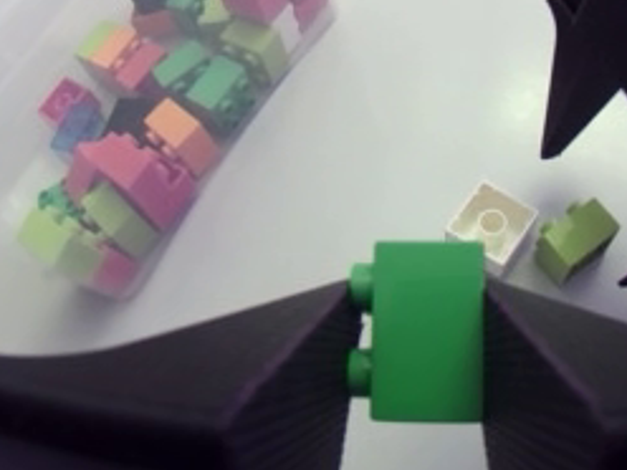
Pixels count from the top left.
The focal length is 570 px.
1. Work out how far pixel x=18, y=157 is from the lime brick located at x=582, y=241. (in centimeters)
About 22.9 cm, straight-line.
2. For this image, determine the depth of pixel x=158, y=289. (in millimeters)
I'd say 301 mm.
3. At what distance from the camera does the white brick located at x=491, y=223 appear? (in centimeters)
About 25.3 cm.
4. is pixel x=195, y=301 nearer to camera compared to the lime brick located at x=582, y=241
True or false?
False
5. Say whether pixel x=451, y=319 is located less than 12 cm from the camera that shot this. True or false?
True
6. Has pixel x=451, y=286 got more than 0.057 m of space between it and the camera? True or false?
True
